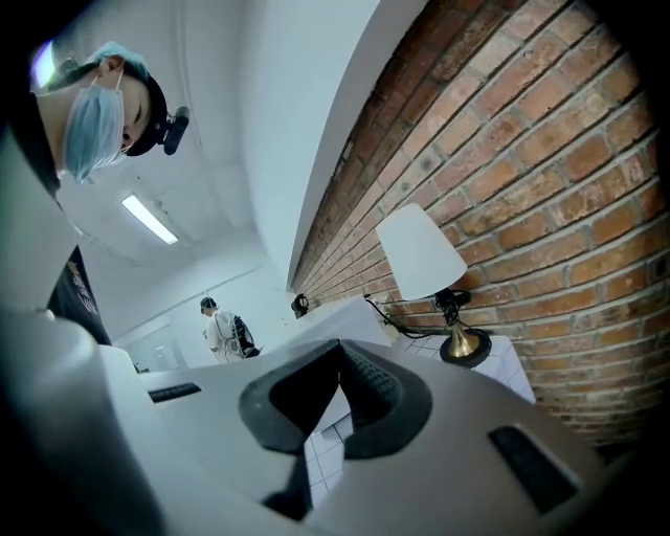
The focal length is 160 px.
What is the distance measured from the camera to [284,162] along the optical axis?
0.620 metres

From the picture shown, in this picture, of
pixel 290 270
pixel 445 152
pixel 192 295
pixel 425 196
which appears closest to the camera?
pixel 445 152

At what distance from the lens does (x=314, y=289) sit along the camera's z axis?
1616 mm

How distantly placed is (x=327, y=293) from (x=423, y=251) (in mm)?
1110

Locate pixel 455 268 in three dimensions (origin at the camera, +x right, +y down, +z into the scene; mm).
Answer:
(222, 7, 254)

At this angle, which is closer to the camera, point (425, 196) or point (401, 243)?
point (401, 243)

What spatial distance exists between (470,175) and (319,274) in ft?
3.784

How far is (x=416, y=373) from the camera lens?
0.204 ft

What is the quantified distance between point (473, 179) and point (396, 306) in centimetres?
51.3

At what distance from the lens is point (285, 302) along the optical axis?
286.5cm

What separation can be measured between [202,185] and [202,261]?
1.670 metres

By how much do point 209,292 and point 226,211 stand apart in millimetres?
1540

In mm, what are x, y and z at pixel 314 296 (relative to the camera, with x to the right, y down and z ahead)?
(-251, 361, 1759)

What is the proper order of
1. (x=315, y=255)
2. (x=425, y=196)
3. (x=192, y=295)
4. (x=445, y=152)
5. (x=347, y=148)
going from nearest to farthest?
(x=445, y=152) < (x=425, y=196) < (x=347, y=148) < (x=315, y=255) < (x=192, y=295)

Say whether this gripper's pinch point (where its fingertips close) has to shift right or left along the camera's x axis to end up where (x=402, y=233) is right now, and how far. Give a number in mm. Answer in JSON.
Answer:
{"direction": "right", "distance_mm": 136}

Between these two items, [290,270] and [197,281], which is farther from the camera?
[197,281]

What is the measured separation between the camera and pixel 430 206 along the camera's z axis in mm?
348

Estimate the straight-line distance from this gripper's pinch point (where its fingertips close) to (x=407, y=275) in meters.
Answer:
0.253

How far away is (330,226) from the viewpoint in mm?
813

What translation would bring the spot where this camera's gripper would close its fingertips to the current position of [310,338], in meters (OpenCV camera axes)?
(-0.054, 0.117, 0.236)

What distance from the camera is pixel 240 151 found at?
1541mm

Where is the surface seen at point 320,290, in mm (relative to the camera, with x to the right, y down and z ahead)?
(-146, 234, 1431)

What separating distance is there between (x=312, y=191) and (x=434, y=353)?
27.36 inches

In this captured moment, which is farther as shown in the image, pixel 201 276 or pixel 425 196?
pixel 201 276

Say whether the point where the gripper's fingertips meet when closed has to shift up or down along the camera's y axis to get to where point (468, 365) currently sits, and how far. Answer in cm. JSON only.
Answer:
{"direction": "down", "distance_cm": 17.1}

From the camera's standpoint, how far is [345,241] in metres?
0.750

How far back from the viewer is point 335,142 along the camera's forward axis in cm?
40.3
